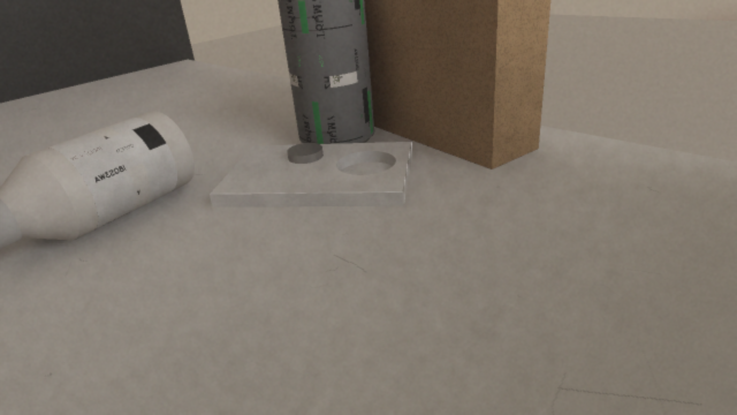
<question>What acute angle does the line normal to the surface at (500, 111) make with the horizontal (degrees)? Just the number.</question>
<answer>0</answer>
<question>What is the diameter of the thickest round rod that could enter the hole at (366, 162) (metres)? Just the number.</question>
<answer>0.043</answer>
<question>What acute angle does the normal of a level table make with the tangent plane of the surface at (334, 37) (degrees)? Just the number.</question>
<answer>0</answer>
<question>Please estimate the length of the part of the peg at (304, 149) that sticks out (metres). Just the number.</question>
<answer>0.006</answer>
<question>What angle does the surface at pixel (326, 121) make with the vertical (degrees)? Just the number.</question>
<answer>0</answer>
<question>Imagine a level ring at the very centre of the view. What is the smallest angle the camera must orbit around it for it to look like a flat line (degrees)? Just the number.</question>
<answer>28</answer>
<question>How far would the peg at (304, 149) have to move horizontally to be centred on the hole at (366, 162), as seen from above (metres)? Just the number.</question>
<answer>0.050</answer>
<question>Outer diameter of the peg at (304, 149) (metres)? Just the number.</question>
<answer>0.027</answer>
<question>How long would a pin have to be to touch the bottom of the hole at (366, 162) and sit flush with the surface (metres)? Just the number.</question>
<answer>0.009</answer>
